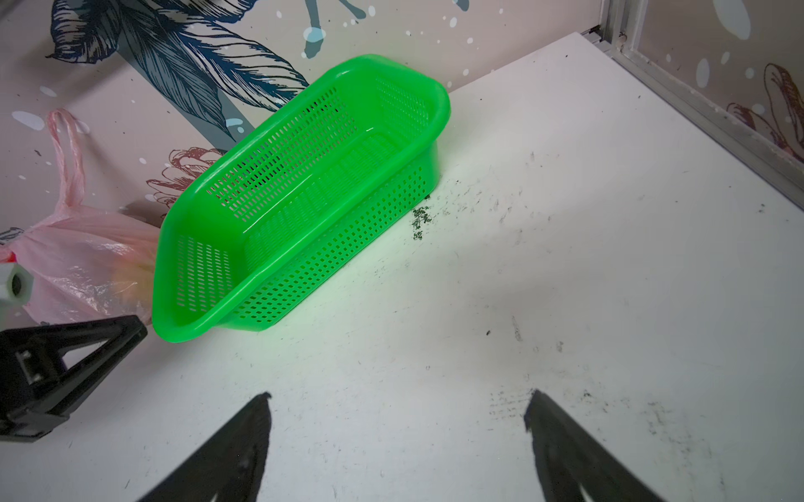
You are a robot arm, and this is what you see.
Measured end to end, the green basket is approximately 14.9 inches.
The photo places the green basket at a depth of 18.8 inches.
